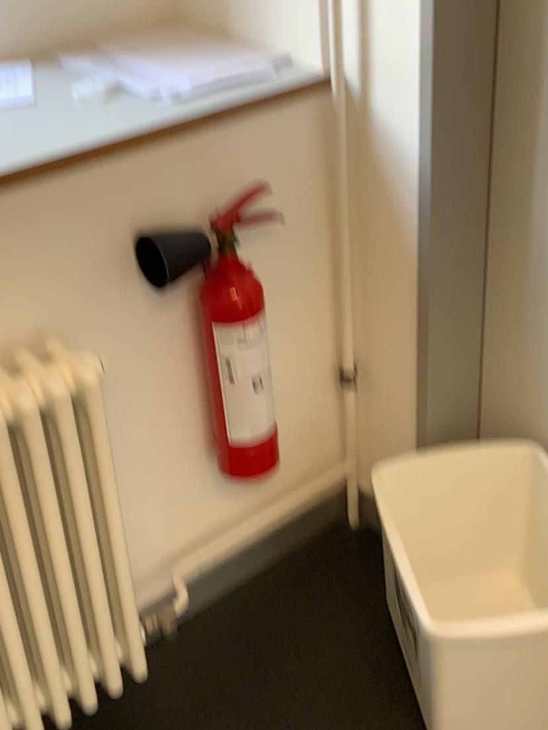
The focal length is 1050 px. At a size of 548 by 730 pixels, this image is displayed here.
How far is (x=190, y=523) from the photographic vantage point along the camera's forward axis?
200 centimetres

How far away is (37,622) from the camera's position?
1611mm

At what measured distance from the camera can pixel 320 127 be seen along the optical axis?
1.78 meters

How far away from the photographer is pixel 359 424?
6.99ft

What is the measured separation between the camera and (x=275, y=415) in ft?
6.62

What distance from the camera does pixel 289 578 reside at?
211 centimetres

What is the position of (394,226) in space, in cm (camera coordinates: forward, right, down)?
(180, 21, -24)

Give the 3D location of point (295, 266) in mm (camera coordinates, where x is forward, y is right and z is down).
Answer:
(1898, 38, -178)

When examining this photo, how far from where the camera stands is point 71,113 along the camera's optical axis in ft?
5.20

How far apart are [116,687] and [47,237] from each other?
30.8 inches

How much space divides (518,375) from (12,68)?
105 centimetres

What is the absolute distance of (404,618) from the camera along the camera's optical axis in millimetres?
1691

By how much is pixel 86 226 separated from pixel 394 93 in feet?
1.72

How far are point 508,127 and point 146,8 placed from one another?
2.50ft

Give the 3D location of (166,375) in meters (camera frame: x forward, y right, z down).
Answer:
(1.79, -0.18, 0.02)

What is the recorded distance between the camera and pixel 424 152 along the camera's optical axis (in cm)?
164
